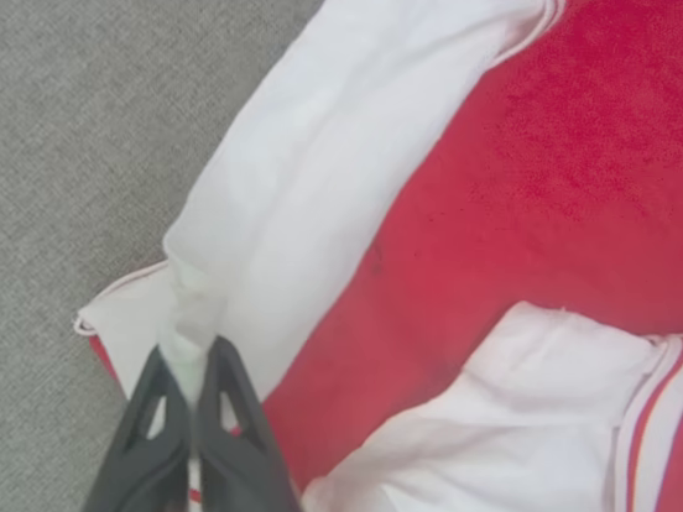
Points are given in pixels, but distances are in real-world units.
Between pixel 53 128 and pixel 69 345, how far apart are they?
0.269 feet

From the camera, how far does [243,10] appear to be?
0.772ft

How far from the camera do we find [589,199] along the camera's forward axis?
242 millimetres

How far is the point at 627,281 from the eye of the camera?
0.239m

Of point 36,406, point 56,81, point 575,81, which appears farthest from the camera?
point 575,81

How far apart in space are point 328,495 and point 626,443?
103 millimetres

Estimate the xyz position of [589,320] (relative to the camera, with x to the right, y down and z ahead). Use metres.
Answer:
(0.083, 0.023, 0.220)

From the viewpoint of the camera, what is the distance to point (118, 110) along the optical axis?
0.219 m

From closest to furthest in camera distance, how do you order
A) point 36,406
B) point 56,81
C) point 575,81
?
point 36,406
point 56,81
point 575,81

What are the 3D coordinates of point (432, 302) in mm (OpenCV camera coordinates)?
(31, 17, 222)

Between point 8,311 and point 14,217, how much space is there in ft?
0.114

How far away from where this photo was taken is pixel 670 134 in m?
0.253

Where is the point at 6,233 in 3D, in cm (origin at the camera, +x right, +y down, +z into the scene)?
(-12.0, -0.9, 20.3)

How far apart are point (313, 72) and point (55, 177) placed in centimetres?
11.5

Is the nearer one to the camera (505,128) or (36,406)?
(36,406)

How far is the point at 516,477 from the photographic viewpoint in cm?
19.9

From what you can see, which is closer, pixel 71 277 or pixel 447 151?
pixel 71 277

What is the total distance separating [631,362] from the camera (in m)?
0.218

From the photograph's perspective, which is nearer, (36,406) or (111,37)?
(36,406)

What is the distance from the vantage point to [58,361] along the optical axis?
19.6 centimetres

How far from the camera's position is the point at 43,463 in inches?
7.42

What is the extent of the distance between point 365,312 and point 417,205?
4.3cm

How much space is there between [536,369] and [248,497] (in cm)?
16.5
